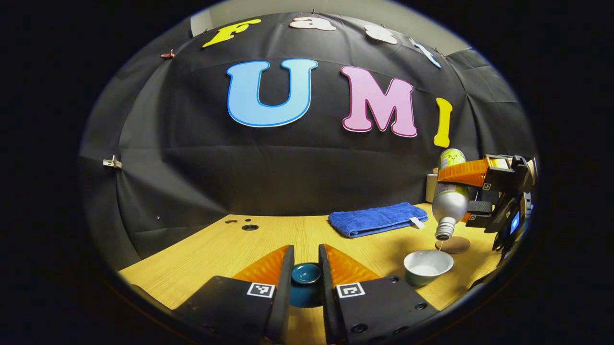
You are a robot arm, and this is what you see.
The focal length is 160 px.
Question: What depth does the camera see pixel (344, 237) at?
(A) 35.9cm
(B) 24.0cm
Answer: A

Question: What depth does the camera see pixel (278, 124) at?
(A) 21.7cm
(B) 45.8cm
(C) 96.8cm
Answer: B

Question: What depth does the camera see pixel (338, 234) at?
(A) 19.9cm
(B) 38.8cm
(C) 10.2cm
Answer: B

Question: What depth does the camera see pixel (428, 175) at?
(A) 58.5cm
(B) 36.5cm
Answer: A

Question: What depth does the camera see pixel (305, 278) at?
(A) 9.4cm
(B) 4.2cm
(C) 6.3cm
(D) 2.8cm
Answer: A

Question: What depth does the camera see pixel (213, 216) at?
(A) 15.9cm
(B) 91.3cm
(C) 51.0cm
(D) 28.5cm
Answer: C

